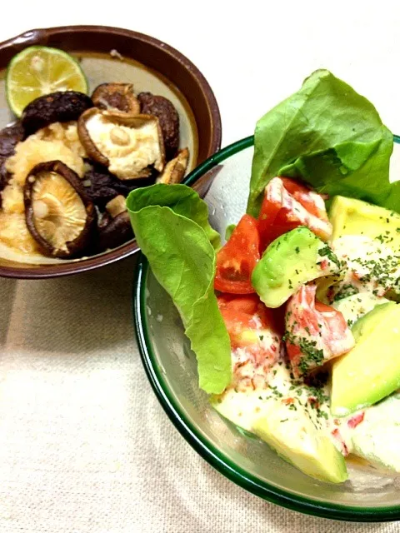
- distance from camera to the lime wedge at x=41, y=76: 44.5 centimetres.
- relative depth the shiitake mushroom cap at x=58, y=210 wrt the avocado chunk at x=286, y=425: 9.4 centimetres.
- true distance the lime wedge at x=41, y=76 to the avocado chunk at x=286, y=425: 24.2 centimetres.
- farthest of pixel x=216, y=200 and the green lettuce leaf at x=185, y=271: Pixel x=216, y=200.
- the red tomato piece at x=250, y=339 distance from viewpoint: 32.4 centimetres.
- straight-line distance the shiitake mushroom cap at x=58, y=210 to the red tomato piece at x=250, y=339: 12.6 centimetres.
